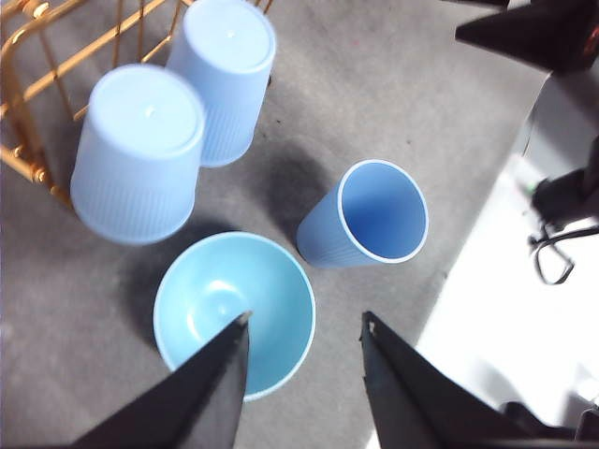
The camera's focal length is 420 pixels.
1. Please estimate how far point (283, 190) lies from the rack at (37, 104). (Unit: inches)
8.6 in
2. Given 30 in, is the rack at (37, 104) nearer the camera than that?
yes
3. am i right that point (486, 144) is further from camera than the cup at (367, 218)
yes
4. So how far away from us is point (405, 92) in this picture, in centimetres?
52.9 cm
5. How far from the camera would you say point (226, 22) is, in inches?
10.3 in
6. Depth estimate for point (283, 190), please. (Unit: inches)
16.6 in
